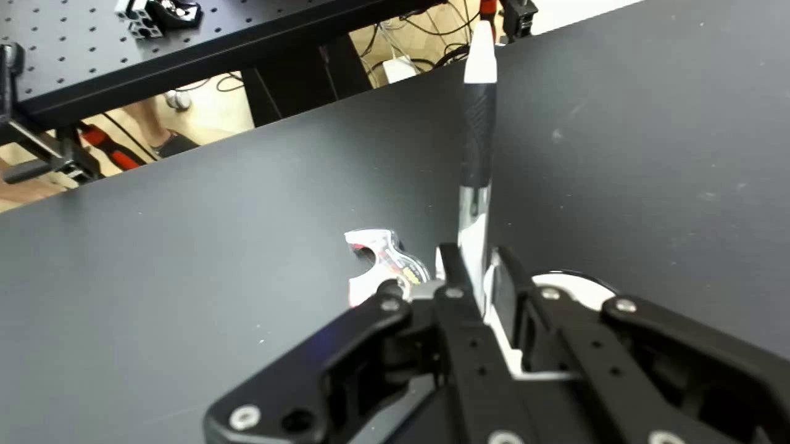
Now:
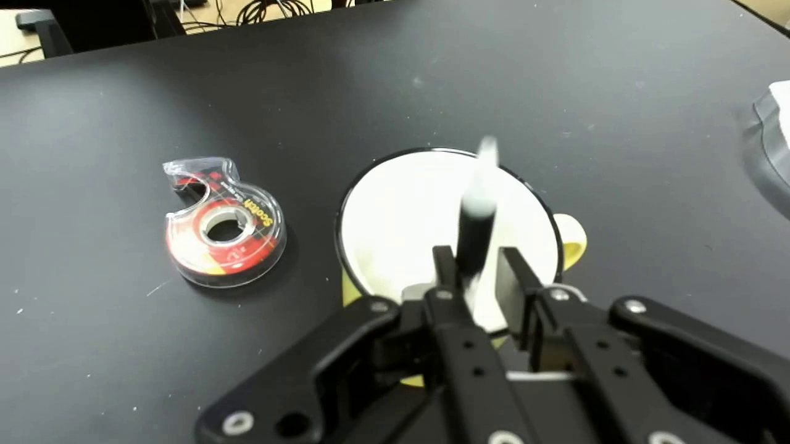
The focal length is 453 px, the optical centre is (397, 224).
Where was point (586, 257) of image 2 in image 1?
hidden
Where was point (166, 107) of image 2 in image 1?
[343, 170]
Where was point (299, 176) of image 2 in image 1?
[445, 238]
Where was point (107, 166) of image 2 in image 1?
[305, 226]
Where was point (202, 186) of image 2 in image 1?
[372, 252]
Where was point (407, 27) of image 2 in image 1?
[551, 69]
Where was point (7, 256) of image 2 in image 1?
[251, 298]
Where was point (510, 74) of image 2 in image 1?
[656, 121]
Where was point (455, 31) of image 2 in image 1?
[601, 70]
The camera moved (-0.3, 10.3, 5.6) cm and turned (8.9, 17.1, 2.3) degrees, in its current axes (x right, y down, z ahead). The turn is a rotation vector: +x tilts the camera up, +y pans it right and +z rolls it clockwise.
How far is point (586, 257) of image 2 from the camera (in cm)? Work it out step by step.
Same point in image 1: hidden, so can't triangulate
Depth by eye ≈ 29.5 cm
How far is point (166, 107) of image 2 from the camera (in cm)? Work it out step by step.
Same point in image 1: (343, 170)
Lens distortion: small
Corrected for the turn = (343, 170) rotated by (-8.9, -17.1, -2.3) degrees = (196, 245)
Shift in y = 245 - 107 = 138 px
Pixels from centre = 245 - 224 = 21 px
Depth = (focal length × move down - pixels from centre × move ahead) / shift = (453 × 10.3 - 21 × 5.6) / 138 = (4665.9 - 117.6) / 138 = 4548.3 / 138 = 33.0 cm
